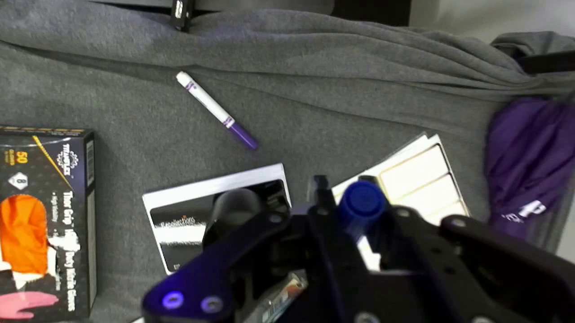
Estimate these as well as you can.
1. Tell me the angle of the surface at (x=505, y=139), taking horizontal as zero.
39°
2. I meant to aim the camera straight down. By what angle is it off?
13°
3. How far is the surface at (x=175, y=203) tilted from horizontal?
9°
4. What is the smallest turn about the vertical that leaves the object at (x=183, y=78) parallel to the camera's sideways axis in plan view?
46°
